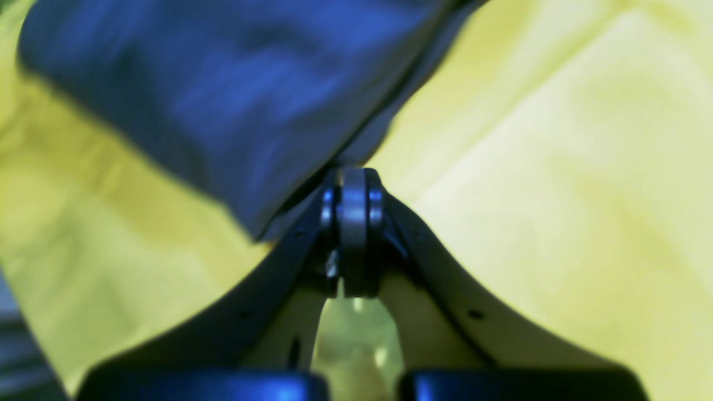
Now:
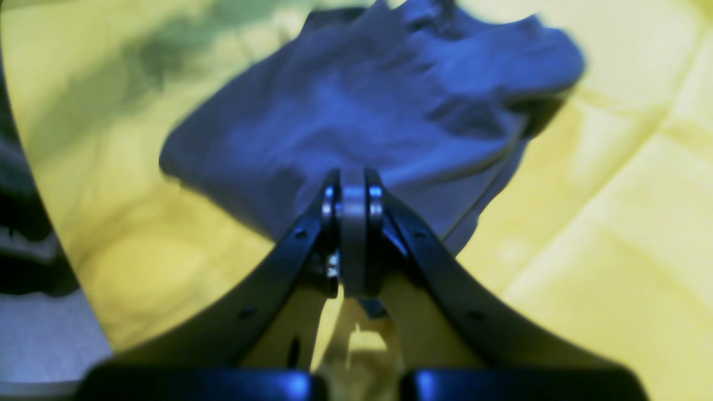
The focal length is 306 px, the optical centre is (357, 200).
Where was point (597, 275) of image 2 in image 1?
[520, 191]
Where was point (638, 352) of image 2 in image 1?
[552, 273]
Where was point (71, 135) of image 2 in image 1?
out of view
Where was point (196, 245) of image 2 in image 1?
[71, 170]
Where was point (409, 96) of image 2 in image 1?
out of view
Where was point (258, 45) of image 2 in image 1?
out of view
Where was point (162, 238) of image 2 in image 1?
[33, 163]
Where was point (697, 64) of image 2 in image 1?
out of view
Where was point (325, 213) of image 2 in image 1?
on the gripper
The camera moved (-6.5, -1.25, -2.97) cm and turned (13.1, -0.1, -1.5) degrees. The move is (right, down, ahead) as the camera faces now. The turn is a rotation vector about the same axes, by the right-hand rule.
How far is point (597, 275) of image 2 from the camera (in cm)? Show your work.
Same point in image 1: (520, 191)
Lens distortion: small
Without the rotation = (520, 191) rotated by (-13.1, 0.1, 1.5) degrees = (523, 266)
Parallax in x = 523 − 597 = -74 px
Pixels from centre = 523 − 357 = 166 px
Depth = (focal length × move right − pixels from centre × move ahead) ÷ parallax = (306 × (-6.5) − 166 × (-2.97)) ÷ (-74) = (-1989 − (-493.02)) ÷ (-74) = -1495.98 ÷ (-74) = 20.2 cm
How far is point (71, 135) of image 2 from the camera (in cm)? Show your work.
Same point in image 1: out of view, so can't triangulate
Depth ≈ 26.1 cm
